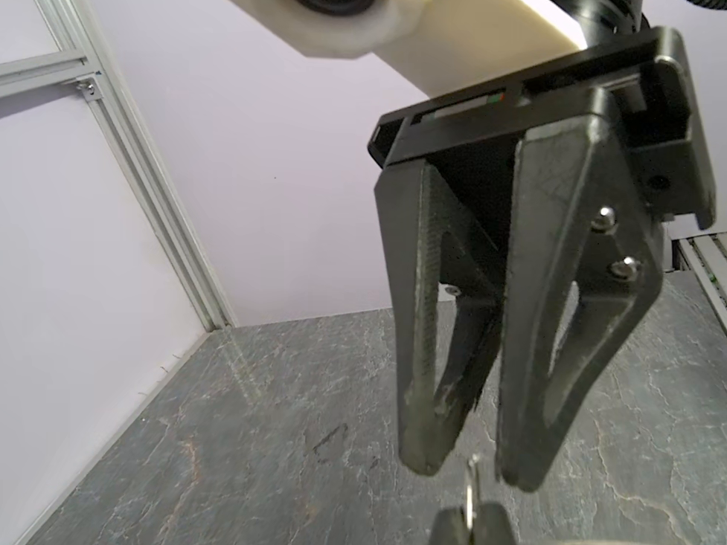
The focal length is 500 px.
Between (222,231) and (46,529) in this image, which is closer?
(46,529)

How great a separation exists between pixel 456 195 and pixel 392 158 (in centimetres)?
2.2

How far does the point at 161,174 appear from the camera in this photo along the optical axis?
0.796m

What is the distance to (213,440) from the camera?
24.03 inches

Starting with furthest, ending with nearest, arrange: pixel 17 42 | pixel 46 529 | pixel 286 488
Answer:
1. pixel 17 42
2. pixel 46 529
3. pixel 286 488

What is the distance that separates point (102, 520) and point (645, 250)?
0.595 m

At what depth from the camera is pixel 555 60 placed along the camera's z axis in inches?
5.05

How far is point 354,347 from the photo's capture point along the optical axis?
670 millimetres

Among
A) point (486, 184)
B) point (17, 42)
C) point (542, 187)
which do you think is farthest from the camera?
point (17, 42)

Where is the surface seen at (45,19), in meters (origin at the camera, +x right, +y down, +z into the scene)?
(-0.381, -0.294, 0.696)

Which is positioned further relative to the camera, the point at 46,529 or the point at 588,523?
the point at 46,529

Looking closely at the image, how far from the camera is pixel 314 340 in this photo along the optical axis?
71.8cm

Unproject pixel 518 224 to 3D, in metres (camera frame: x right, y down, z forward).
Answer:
(0.038, -0.011, 0.116)

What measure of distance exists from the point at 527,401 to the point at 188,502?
512 millimetres

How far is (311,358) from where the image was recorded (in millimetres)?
683

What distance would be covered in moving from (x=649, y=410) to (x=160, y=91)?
70.8 centimetres

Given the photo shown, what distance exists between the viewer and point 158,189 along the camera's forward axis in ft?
2.623

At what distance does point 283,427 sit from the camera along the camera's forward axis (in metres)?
0.586

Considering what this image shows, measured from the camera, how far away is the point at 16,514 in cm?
60.5

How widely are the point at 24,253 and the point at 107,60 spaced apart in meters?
0.258

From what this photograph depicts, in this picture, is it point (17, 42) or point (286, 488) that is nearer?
point (286, 488)

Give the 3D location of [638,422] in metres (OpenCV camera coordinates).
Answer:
(0.246, 0.126, 0.415)

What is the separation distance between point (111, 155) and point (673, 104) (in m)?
0.786
